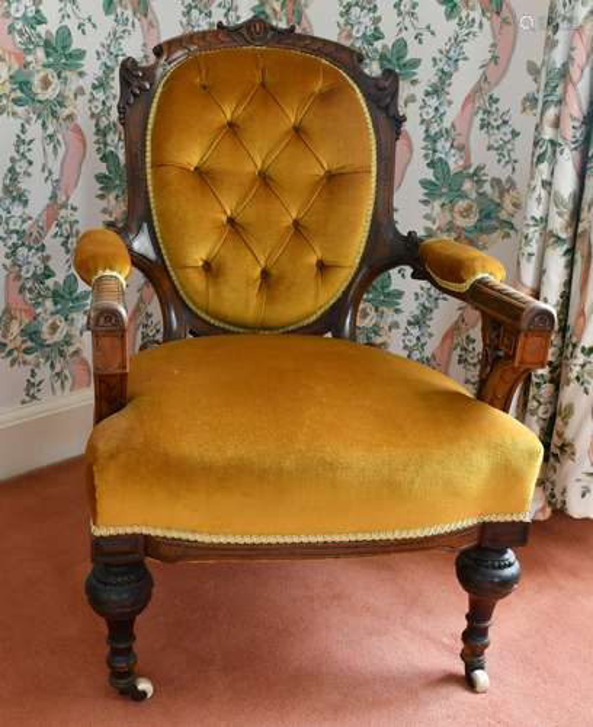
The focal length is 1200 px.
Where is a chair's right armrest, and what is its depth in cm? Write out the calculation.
Location: (106, 314)
Opposite edges: (101, 230), (112, 413)
Span in pixels = √((112 - 101)² + (413 - 230)²) = 183 px
Real span ≈ 26.1 cm
Depth = focal length × real span / span in pixels = 1200 × 26.1 / 183 = 171.1 cm
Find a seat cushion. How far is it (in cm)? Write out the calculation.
Location: (301, 448)
Opposite edges: (92, 439), (541, 452)
Span in pixels = √((541 - 92)² + (452 - 439)²) = 449 px
Real span ≈ 63.1 cm
Depth = focal length × real span / span in pixels = 1200 × 63.1 / 449 = 168.6 cm
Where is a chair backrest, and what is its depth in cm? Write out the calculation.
Location: (259, 179)
Opposite edges: (230, 28), (288, 330)
Span in pixels = √((288 - 230)² + (330 - 28)²) = 308 px
Real span ≈ 55.2 cm
Depth = focal length × real span / span in pixels = 1200 × 55.2 / 308 = 215.1 cm
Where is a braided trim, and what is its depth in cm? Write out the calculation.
Location: (308, 537)
Opposite edges: (99, 537), (526, 519)
Span in pixels = √((526 - 99)² + (537 - 519)²) = 427 px
Real span ≈ 60.5 cm
Depth = focal length × real span / span in pixels = 1200 × 60.5 / 427 = 170.0 cm
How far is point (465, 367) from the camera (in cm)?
269.8
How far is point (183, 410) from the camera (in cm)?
170.1
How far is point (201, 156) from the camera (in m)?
2.134
